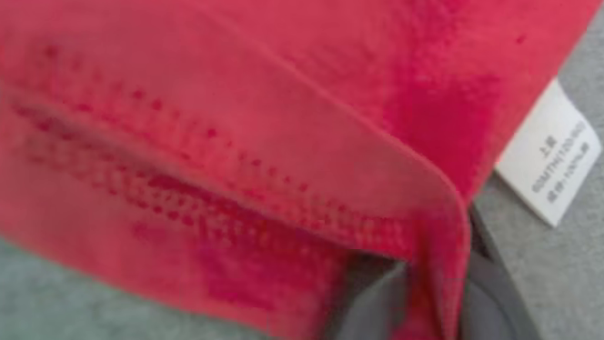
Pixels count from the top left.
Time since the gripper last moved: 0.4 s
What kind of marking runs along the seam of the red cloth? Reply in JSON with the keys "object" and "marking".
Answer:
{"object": "red cloth", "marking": "rows of stitching"}
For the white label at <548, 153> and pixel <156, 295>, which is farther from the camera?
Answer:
The white label at <548, 153>.
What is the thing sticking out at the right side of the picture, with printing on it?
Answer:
A white clothing tag
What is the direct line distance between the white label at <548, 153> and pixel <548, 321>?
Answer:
Approx. 3.7 cm.
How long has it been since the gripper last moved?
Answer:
0.4 s
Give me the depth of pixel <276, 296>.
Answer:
Approx. 7.6 cm.
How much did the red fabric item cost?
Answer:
Can't tell from the photo
